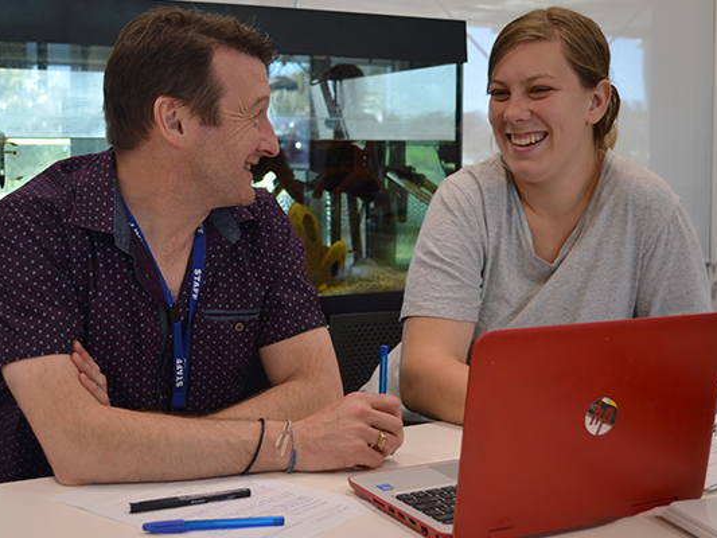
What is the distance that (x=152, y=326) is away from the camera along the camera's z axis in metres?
1.41

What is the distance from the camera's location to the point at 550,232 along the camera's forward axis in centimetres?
172

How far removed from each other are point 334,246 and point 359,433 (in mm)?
1835

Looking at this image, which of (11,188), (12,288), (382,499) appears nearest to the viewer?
(382,499)

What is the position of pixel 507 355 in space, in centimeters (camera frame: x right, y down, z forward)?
(16, 9, 78)

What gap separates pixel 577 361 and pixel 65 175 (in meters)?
1.11

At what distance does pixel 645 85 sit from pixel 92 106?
2828 mm

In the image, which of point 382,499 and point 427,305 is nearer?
point 382,499

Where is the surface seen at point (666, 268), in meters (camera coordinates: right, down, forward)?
(0.71, 0.00, 1.66)

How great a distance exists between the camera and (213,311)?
1.48m

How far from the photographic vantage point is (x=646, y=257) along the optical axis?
1.67 metres

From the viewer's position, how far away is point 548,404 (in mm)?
811

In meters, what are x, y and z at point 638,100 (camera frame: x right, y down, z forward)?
(1.50, -0.90, 3.84)

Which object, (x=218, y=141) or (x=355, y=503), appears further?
(x=218, y=141)

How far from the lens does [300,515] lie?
933 millimetres

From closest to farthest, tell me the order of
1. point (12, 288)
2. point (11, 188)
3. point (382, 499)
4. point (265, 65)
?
point (382, 499) < point (12, 288) < point (265, 65) < point (11, 188)

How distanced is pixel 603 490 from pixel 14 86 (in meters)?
2.30

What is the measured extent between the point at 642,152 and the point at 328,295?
2151 mm

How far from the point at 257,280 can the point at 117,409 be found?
0.48 meters

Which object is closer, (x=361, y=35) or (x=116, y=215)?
(x=116, y=215)

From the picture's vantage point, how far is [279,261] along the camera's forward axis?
5.24 feet

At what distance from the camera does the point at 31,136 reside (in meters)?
2.48

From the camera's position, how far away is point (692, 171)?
13.0 ft
